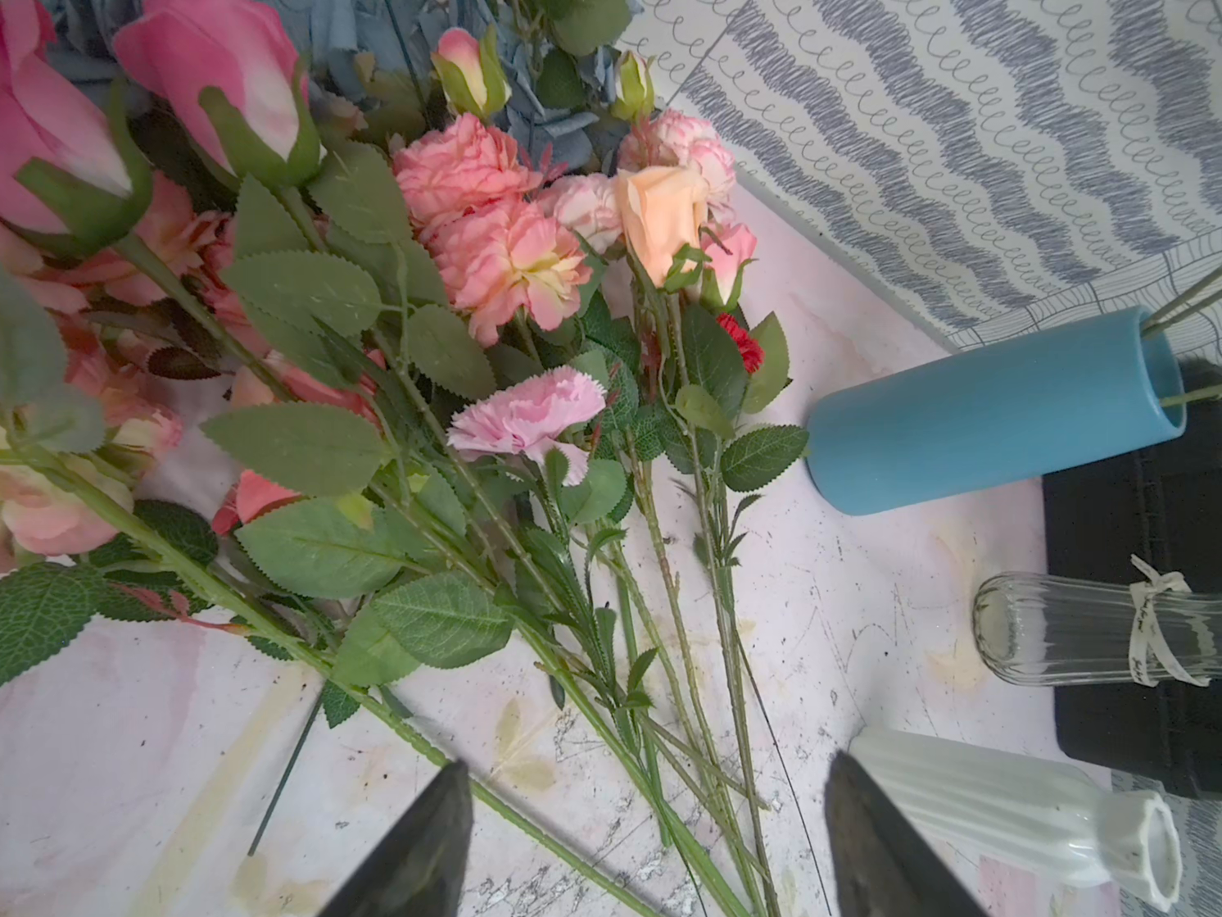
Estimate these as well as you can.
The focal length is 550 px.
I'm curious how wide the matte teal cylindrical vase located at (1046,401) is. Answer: About 82 mm.
